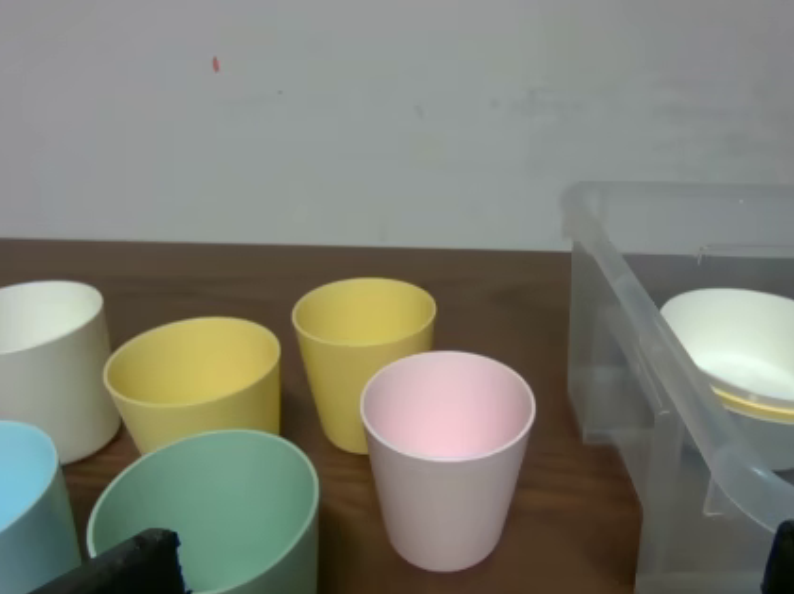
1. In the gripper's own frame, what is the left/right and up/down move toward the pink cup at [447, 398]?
0.7 cm left and 8.7 cm down
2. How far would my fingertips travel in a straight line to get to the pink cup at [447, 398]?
About 20.8 cm
